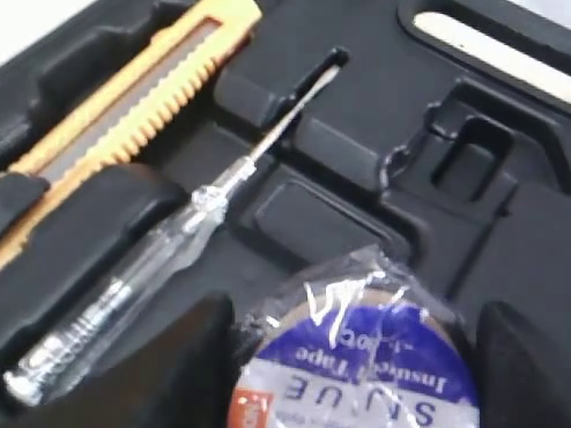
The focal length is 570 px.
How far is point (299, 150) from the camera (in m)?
0.184
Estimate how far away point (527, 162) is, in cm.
19.0
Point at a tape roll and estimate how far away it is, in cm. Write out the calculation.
Position in the image: (356, 389)
Edge pixels: (240, 370), (469, 370)
Apparent span = 469 - 240 = 229 px
Real span ≈ 4.3 cm
Distance from the camera = focal length · real span / apparent span = 570 · 4.3 / 229 = 10.7 cm
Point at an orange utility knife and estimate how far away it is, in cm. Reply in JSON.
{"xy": [123, 104], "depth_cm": 18.8}
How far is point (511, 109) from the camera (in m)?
0.196
